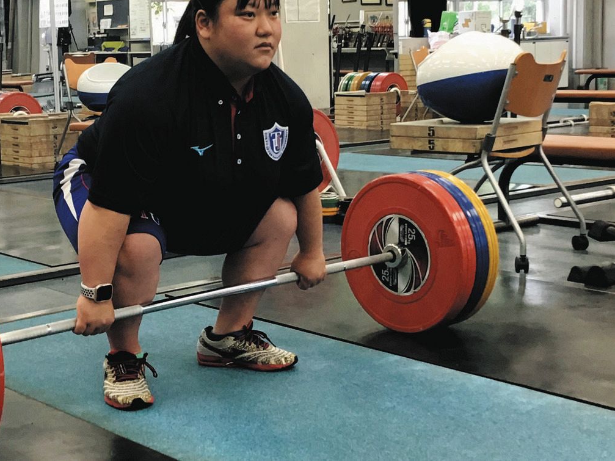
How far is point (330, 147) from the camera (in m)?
4.05
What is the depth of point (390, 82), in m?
8.66
